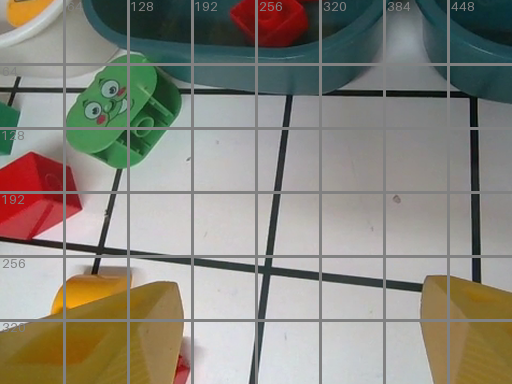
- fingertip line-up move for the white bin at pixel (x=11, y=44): 5.9 inches to the left and 0.8 inches up
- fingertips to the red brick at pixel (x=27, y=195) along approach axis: 4.8 inches
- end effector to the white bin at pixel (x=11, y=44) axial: 6.1 inches
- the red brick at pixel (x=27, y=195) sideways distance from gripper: 5.6 inches to the left
